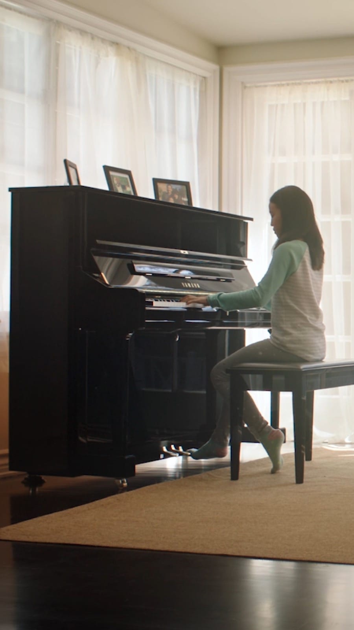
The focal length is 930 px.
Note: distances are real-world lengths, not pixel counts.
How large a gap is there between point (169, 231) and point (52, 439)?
1211mm

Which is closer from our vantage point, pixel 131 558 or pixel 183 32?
pixel 131 558

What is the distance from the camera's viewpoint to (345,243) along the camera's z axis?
18.8ft

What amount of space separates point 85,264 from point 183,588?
5.70 feet

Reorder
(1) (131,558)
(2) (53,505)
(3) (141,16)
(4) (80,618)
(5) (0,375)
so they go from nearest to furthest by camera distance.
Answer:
(4) (80,618), (1) (131,558), (2) (53,505), (5) (0,375), (3) (141,16)

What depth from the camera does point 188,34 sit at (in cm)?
572

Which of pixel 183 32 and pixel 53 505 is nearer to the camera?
pixel 53 505

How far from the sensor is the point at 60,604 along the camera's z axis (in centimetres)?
219

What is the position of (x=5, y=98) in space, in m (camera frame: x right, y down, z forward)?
(-0.79, -1.00, 4.28)

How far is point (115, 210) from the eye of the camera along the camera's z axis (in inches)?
160

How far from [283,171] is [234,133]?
0.43m

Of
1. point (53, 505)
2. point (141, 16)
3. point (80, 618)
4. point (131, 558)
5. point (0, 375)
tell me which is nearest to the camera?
point (80, 618)

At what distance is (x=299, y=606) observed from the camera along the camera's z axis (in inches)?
85.0

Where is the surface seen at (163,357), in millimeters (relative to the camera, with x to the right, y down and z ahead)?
(-62, 198, 4348)

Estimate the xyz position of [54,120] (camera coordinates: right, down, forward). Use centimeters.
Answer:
(-60, -96, 457)

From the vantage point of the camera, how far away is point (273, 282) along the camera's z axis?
392cm

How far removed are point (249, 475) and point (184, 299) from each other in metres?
0.83

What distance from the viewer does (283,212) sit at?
4.07 meters

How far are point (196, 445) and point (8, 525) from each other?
62.4 inches

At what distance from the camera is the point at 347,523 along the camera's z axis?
10.1 ft

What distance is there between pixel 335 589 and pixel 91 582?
24.4 inches

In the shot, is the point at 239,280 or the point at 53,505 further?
the point at 239,280

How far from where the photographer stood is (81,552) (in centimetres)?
273
